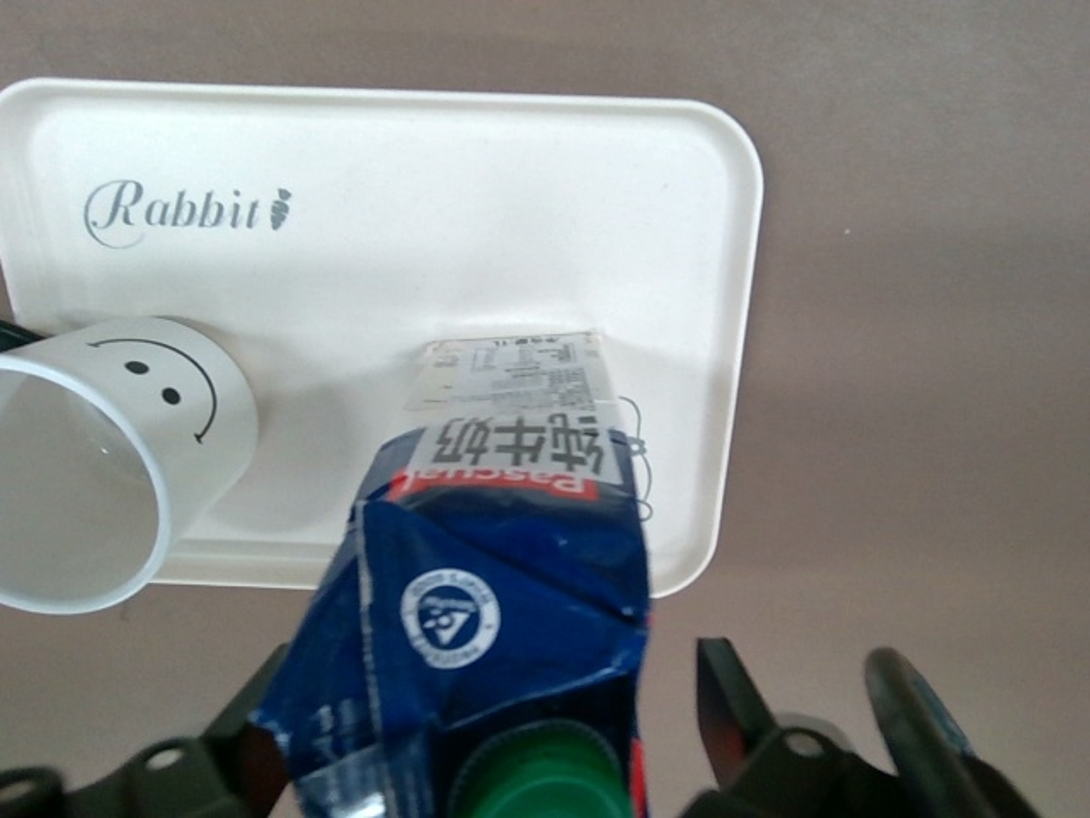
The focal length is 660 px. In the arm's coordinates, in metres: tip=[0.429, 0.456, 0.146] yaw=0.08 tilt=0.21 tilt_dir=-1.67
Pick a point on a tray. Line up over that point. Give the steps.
Tray: at (334, 230)
Going straight down, the gripper lands at: (534, 438)
Offset right in the picture ≈ -0.081 m
Offset up in the picture ≈ 0.094 m
Picture right, in the arm's axes = (cos(yaw), sin(yaw)) = (cos(0.08), sin(0.08)) = (0.997, 0.080)
Picture up, in the arm's axes = (-sin(yaw), cos(yaw)) = (-0.080, 0.997)
Move = offset right * picture right + offset up * picture up = -0.081 * (0.997, 0.080) + 0.094 * (-0.080, 0.997) = (-0.088, 0.087) m
New position = tip + move = (0.429, 0.456) + (-0.088, 0.087) = (0.341, 0.543) m
Length of the move = sqrt((-0.088)^2 + 0.087^2) = 0.124 m
Already lined up (within 0.02 m)? 0.124 >= 0.02, so no
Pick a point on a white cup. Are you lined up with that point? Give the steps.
White cup: at (126, 413)
Going straight down, the gripper lands at: (534, 438)
Offset right in the picture ≈ -0.124 m
Offset up in the picture ≈ 0.044 m
Picture right, in the arm's axes = (cos(yaw), sin(yaw)) = (cos(0.08), sin(0.08)) = (0.997, 0.080)
Picture up, in the arm's axes = (-sin(yaw), cos(yaw)) = (-0.080, 0.997)
Move = offset right * picture right + offset up * picture up = -0.124 * (0.997, 0.080) + 0.044 * (-0.080, 0.997) = (-0.127, 0.034) m
New position = tip + move = (0.429, 0.456) + (-0.127, 0.034) = (0.302, 0.490) m
Length of the move = sqrt((-0.127)^2 + 0.034^2) = 0.131 m
Lined up (within 0.02 m)? 0.131 >= 0.02, so no
